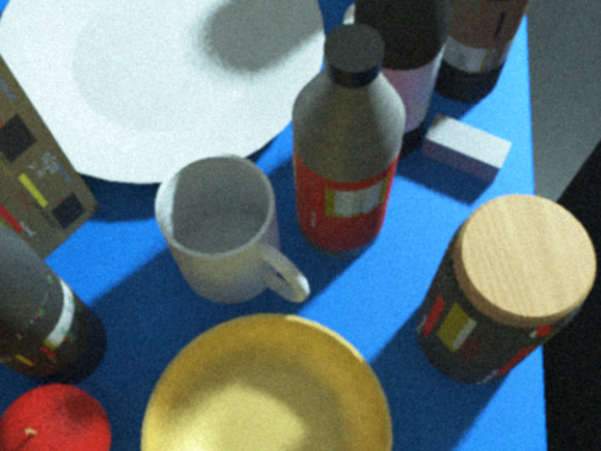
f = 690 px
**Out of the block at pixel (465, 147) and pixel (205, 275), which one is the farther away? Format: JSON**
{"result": "block at pixel (465, 147)"}

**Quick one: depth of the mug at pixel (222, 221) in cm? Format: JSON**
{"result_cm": 51.5}

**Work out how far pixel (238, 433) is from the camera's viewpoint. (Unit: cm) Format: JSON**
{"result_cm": 45.1}

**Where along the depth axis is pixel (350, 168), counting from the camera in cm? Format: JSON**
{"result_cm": 38.5}

